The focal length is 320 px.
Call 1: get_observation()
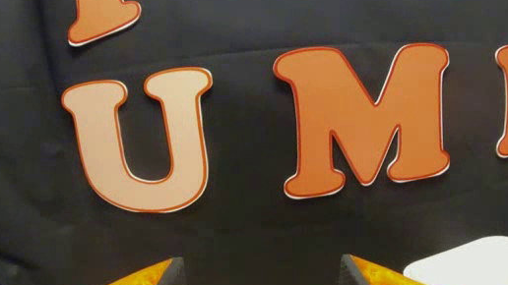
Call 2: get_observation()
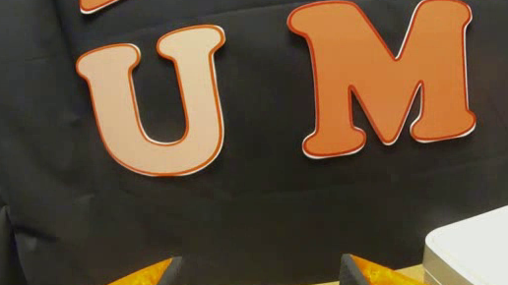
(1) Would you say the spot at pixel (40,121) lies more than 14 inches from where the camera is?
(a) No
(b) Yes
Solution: b
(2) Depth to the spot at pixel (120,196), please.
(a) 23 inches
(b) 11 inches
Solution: a
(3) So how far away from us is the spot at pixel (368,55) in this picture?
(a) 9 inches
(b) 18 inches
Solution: b
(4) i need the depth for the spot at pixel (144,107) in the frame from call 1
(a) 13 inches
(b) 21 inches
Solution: b
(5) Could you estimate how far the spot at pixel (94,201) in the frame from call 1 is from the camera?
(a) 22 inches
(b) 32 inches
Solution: a
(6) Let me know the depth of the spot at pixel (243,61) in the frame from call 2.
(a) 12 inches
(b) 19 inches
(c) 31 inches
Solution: b
